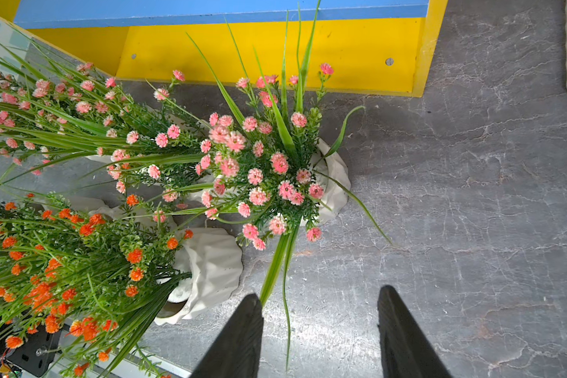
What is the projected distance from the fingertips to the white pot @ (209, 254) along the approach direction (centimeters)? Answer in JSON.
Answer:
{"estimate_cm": 15.4}
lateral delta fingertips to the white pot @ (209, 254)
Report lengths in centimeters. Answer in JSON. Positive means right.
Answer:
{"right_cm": -11.7}
